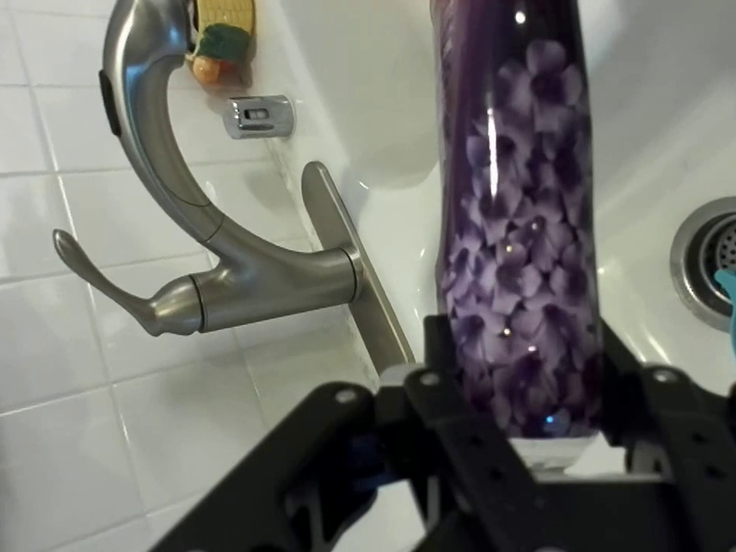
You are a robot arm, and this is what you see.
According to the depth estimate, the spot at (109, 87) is 36.0 cm from the camera.
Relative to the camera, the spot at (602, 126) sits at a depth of 45.5 cm.
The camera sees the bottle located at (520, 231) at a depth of 13.2 cm.
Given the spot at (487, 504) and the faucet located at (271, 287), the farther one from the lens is the faucet located at (271, 287).
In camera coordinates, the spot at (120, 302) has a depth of 43.8 cm.
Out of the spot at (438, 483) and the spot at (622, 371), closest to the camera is the spot at (438, 483).
